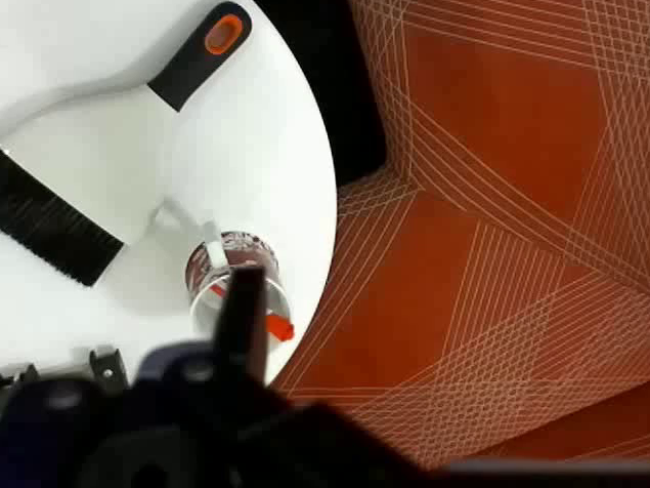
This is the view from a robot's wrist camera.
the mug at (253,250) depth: 71.6cm
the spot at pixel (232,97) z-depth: 68.1cm
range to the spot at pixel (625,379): 136.9cm
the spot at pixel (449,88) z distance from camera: 103.1cm
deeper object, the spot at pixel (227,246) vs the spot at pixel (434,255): The spot at pixel (434,255)
